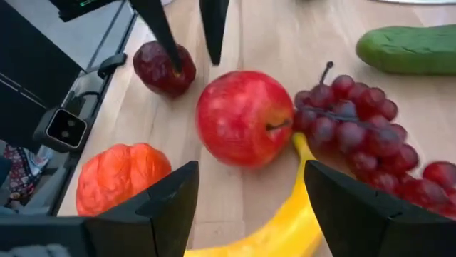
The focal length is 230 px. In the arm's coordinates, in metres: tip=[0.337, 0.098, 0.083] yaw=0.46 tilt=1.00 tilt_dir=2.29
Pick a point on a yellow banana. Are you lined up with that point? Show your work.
Yellow banana: at (286, 228)
Going straight down, the gripper lands at: (279, 206)
Offset right in the picture ≈ 0.003 m
Offset up in the picture ≈ -0.016 m
Picture right, in the arm's axes = (cos(yaw), sin(yaw)) = (cos(0.46), sin(0.46)) = (0.896, 0.444)
Picture up, in the arm's axes = (-sin(yaw), cos(yaw)) = (-0.444, 0.896)
Move = offset right × picture right + offset up × picture up = 0.003 × (0.896, 0.444) + (-0.016) × (-0.444, 0.896) = (0.010, -0.013) m
Target = tip + move = (0.337, 0.098) + (0.010, -0.013) = (0.347, 0.085) m
Distance to move = √(0.010² + (-0.013)²) = 0.016 m
Lined up (within 0.02 m)? 0.016 < 0.02, so yes
